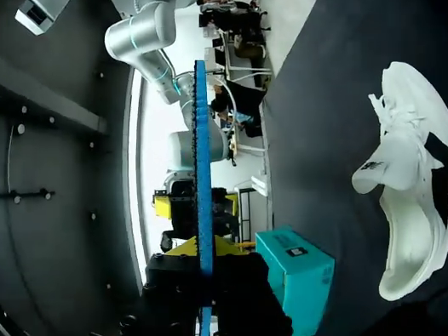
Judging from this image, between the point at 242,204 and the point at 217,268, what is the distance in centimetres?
306.5

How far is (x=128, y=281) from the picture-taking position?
270.4 cm

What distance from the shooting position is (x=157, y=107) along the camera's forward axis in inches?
126.47

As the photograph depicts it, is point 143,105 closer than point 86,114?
No

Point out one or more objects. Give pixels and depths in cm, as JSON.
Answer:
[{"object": "insole", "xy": [201, 172], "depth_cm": 7.9}]

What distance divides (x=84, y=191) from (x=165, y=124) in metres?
1.97

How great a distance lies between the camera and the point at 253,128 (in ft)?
9.19

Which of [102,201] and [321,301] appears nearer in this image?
[321,301]

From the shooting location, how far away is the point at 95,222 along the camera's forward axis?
2645mm

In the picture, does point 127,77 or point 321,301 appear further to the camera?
point 127,77

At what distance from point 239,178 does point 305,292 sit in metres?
2.81

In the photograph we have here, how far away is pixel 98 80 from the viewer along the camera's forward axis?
2689 mm

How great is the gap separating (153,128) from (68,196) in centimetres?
199.6

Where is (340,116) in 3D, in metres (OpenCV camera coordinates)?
(0.266, -0.113, 0.332)

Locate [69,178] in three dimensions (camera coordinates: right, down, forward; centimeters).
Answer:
(-242.2, 16.6, 206.2)

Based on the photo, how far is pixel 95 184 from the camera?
8.997 feet

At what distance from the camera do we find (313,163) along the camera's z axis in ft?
1.58

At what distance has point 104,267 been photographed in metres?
2.58
